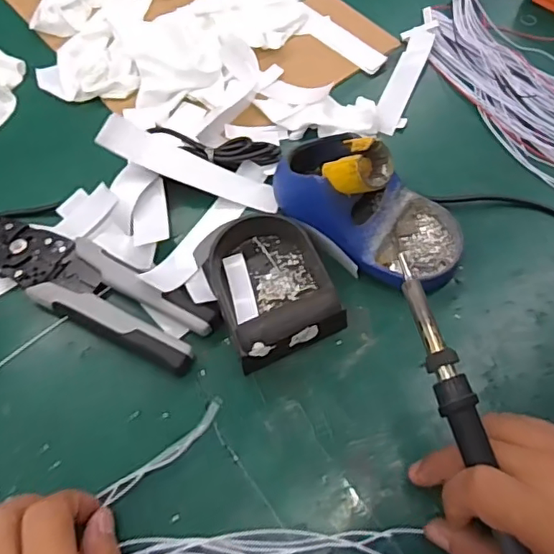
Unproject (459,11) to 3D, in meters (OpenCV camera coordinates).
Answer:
(0.195, -0.283, 0.517)

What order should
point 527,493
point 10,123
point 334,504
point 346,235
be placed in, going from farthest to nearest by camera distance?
1. point 10,123
2. point 346,235
3. point 334,504
4. point 527,493

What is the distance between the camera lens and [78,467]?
1.246ft

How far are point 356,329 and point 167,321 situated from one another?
0.132 m

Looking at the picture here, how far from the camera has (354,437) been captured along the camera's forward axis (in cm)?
37.2

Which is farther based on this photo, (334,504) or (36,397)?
(36,397)

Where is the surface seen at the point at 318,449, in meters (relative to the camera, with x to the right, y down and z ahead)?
(0.031, 0.103, 0.372)

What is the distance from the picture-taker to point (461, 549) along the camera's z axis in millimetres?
313

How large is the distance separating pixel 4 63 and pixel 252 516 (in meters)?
0.446

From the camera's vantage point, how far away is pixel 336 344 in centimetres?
39.9

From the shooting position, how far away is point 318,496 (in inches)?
14.20

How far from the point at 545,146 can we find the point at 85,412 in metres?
0.413

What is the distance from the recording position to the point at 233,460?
1.236 feet

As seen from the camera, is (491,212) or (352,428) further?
(491,212)

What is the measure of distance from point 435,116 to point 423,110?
0.014 m

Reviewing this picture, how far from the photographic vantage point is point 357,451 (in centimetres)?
36.8

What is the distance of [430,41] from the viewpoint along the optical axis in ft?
1.667

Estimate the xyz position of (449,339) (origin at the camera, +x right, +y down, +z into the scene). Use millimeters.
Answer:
(127, 43, 394)

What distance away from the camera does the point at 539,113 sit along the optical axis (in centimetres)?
46.2

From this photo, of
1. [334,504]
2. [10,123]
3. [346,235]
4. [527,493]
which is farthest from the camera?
[10,123]

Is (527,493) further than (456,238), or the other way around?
(456,238)

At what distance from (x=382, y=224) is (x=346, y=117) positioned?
11.4cm

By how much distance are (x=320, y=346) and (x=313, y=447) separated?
0.062 meters
